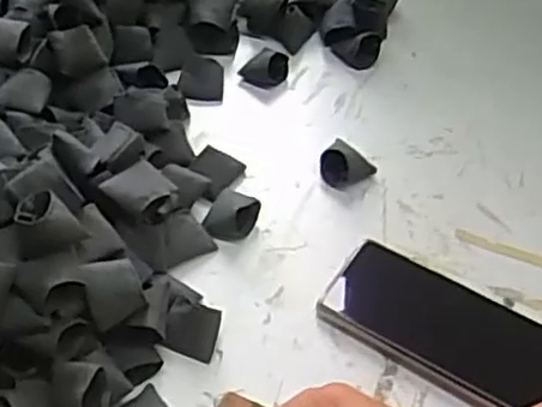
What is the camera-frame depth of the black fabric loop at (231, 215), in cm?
59.3
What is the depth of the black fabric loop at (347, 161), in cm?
62.2
